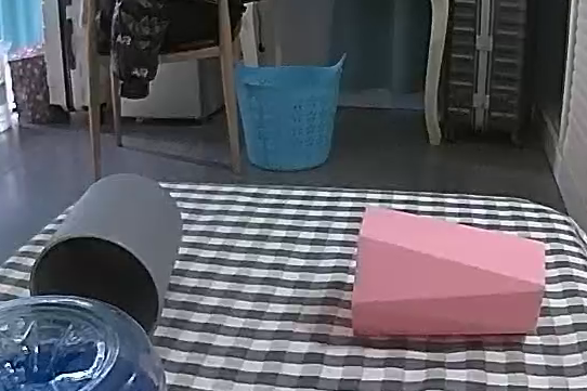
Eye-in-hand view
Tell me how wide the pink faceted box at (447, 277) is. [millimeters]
63 mm.
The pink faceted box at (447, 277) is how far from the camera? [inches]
13.1 in.
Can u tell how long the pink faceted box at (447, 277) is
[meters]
0.095 m.
